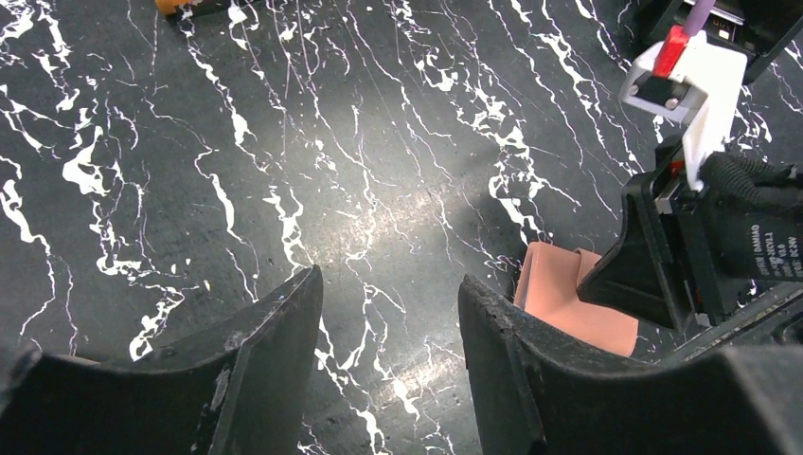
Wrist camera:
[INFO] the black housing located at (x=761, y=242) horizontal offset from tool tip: 0.185m to the right
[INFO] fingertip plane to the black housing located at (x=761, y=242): 0.042m
